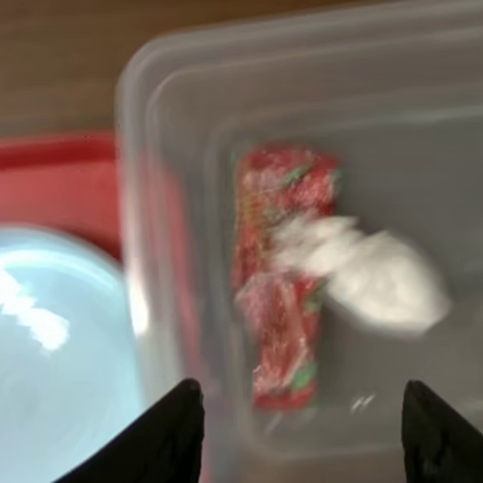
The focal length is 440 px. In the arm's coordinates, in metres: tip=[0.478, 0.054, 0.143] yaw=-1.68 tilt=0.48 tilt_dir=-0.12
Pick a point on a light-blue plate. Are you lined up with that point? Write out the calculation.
Light-blue plate: at (8, 389)
Spot straight below the gripper: (300, 321)
Error right in the picture ≈ -0.161 m
Error up in the picture ≈ -0.043 m
Picture right, in the arm's axes = (cos(yaw), sin(yaw)) = (cos(-1.68), sin(-1.68)) = (-0.109, -0.994)
Picture up, in the arm's axes = (-sin(yaw), cos(yaw)) = (0.994, -0.109)
Move = error right * picture right + error up * picture up = -0.161 * (-0.109, -0.994) + (-0.043) * (0.994, -0.109) = (-0.025, 0.165) m
Goal = tip + move = (0.478, 0.054) + (-0.025, 0.165) = (0.453, 0.219) m
Distance to move = sqrt((-0.025)^2 + 0.165^2) = 0.167 m
Lined up (within 0.02 m)? 0.167 >= 0.02, so no
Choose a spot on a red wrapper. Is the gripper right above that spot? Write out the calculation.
Red wrapper: at (286, 183)
Spot straight below the gripper: (300, 321)
Error right in the picture ≈ -0.008 m
Error up in the picture ≈ 0.072 m
Picture right, in the arm's axes = (cos(yaw), sin(yaw)) = (cos(-1.68), sin(-1.68)) = (-0.109, -0.994)
Picture up, in the arm's axes = (-sin(yaw), cos(yaw)) = (0.994, -0.109)
Move = error right * picture right + error up * picture up = -0.008 * (-0.109, -0.994) + 0.072 * (0.994, -0.109) = (0.072, 0.000) m
Goal = tip + move = (0.478, 0.054) + (0.072, 0.000) = (0.550, 0.054) m
Distance to move = sqrt(0.072^2 + 0.000^2) = 0.072 m
Lined up (within 0.02 m)? 0.072 >= 0.02, so no
